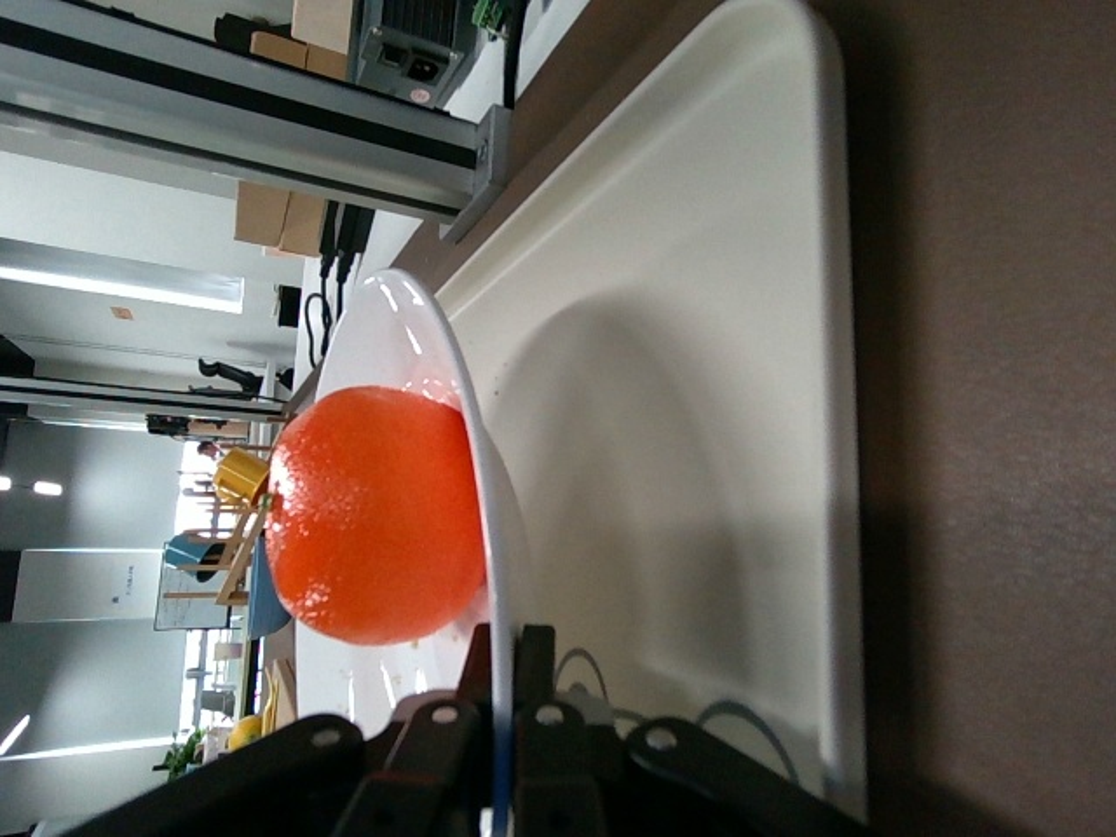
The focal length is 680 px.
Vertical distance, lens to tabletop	10.1 cm
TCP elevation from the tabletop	3.3 cm
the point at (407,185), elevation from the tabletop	3.9 cm
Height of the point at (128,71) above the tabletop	15.4 cm
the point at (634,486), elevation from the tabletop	0.0 cm
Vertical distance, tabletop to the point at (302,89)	8.9 cm
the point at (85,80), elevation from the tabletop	16.7 cm
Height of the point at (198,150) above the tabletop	12.8 cm
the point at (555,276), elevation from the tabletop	0.0 cm
